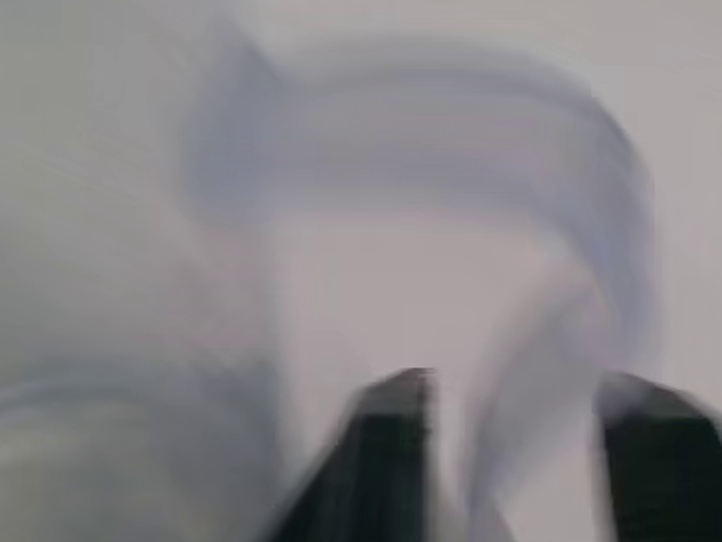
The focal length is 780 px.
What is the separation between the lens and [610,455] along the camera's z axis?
84 mm

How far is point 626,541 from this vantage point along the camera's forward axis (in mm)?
75

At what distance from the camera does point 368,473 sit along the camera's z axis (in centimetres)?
7.3

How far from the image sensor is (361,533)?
0.07 meters
